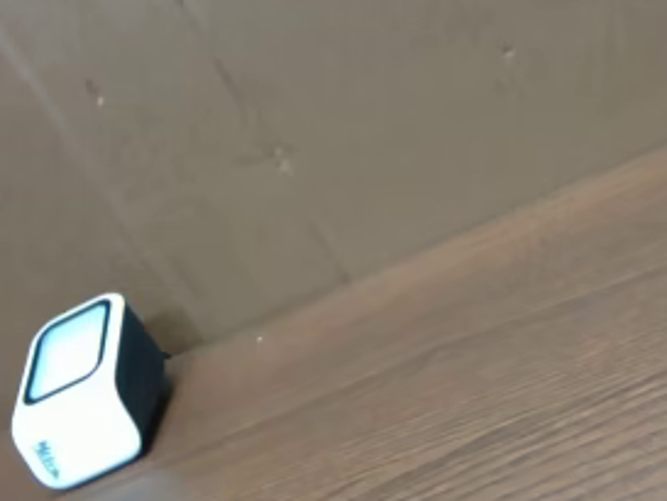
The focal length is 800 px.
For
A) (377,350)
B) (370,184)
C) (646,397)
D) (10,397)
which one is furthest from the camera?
(10,397)

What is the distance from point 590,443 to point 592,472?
0.019m

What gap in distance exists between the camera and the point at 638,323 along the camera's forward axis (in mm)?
417

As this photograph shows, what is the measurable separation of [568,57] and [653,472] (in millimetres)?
341

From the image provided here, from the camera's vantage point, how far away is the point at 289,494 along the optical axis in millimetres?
453

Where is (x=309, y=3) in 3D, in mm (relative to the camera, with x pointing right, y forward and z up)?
(-16, 579, 178)

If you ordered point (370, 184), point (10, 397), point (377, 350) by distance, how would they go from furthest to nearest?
1. point (10, 397)
2. point (370, 184)
3. point (377, 350)

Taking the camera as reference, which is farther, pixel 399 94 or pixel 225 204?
pixel 225 204

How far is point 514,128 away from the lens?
596mm

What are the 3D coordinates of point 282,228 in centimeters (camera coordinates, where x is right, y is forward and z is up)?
(-4.0, 66.3, 1.8)

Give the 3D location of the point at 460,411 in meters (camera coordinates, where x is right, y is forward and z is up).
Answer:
(0.072, 0.435, -0.089)

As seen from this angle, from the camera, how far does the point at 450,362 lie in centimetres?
48.4

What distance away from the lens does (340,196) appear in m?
0.643

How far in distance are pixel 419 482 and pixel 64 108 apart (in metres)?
0.418

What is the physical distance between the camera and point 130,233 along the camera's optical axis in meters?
0.687

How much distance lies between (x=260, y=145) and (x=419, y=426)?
283 millimetres

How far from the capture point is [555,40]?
0.563m

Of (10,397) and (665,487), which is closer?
(665,487)

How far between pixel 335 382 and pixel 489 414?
0.475 ft

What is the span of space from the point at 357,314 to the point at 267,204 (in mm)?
121

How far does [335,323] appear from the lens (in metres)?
0.615

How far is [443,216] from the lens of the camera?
63.7cm

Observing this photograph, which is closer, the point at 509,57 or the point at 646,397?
the point at 646,397
